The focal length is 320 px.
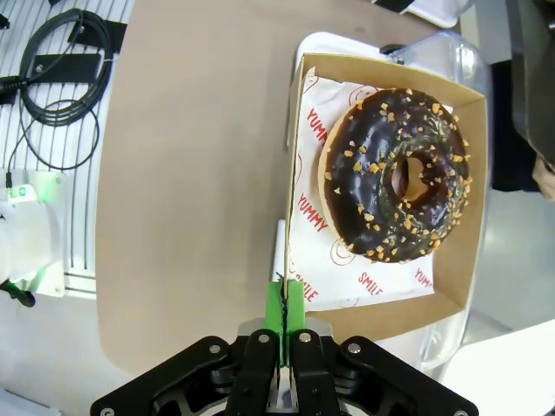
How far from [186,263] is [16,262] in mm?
280

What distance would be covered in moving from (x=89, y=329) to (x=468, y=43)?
53.82 inches

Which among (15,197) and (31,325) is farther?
(31,325)

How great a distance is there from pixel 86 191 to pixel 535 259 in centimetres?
293.0

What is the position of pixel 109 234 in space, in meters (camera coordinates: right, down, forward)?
(-0.232, 0.036, 0.394)

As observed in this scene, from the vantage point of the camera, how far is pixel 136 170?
0.396 meters

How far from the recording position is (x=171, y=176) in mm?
408

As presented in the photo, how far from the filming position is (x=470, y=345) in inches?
23.82

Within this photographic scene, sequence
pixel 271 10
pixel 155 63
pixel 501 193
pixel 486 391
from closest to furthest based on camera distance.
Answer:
pixel 155 63
pixel 271 10
pixel 486 391
pixel 501 193

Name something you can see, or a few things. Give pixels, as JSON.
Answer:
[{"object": "chocolate donut box", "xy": [391, 72]}]

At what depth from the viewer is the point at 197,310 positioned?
1.422ft

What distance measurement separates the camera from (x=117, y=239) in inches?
15.66

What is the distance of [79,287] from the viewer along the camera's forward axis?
521 millimetres

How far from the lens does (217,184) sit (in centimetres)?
42.4

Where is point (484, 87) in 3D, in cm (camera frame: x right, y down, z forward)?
(26.8, -15.8, 32.8)

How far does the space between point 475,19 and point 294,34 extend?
205.7 cm

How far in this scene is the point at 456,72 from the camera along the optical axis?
30.4 centimetres

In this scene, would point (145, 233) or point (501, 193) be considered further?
point (501, 193)
